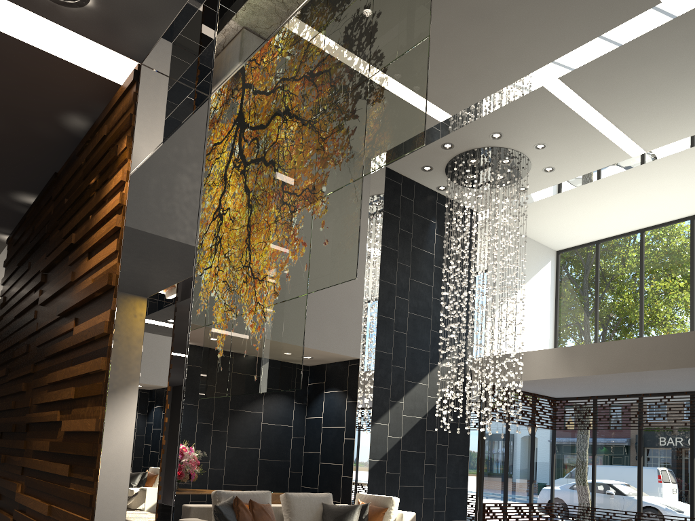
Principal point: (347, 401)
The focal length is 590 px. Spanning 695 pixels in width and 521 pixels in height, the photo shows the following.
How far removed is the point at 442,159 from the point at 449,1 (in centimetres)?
311

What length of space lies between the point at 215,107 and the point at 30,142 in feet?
7.07

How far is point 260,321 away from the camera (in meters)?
3.84

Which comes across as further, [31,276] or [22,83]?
[31,276]

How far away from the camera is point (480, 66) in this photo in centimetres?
683

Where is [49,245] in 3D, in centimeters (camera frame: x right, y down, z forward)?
(-165, -86, 324)

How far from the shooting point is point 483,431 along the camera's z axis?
1046 cm

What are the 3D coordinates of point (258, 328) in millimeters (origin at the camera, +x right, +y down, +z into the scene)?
(-588, -477, 3852)

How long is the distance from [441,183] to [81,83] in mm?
8018

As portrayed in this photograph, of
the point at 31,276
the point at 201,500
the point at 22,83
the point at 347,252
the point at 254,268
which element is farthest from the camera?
the point at 201,500

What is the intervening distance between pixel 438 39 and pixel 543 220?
17.1 ft

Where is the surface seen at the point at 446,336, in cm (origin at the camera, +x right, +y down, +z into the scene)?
(169, -110, 1003)

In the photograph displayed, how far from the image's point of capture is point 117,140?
8.02 feet

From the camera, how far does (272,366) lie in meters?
3.66

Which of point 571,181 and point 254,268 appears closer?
point 254,268

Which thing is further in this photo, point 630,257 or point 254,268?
point 630,257

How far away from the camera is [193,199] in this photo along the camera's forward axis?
8.12 feet

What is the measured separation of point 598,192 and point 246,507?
7820 millimetres

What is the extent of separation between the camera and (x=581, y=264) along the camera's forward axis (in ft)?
39.0

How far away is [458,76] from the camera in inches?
277

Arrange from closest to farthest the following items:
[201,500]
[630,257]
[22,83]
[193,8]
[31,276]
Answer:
[193,8]
[22,83]
[31,276]
[201,500]
[630,257]

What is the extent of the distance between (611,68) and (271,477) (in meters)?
7.02

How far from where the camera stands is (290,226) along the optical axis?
3.68 meters
